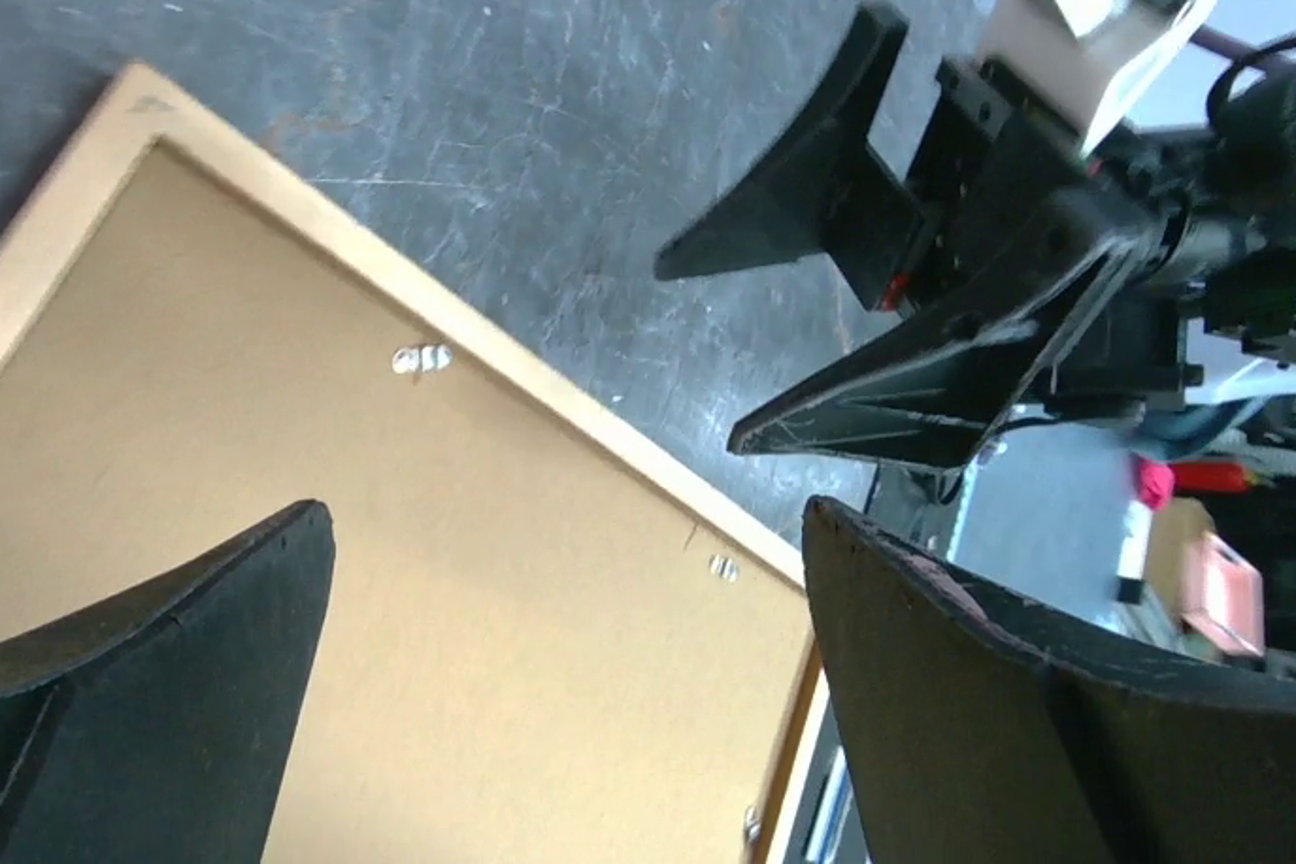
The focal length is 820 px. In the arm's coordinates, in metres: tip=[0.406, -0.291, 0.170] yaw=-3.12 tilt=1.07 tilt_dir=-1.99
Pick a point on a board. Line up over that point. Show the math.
Board: at (568, 689)
Where the gripper would land: (284, 486)
Offset right in the image ≈ 0.122 m
Offset up in the image ≈ -0.091 m
Image right, in the arm's axes = (cos(yaw), sin(yaw)) = (cos(-3.12), sin(-3.12)) = (-1.000, -0.022)
Image up, in the arm's axes = (-sin(yaw), cos(yaw)) = (0.022, -1.000)
Move = offset right × image right + offset up × image up = 0.122 × (-1.000, -0.022) + (-0.091) × (0.022, -1.000) = (-0.124, 0.088) m
Goal = tip + move = (0.406, -0.291) + (-0.124, 0.088) = (0.282, -0.203) m
Distance to move = √((-0.124)² + 0.088²) = 0.152 m
Already lined up (within 0.02 m)? 0.152 ≥ 0.02, so no
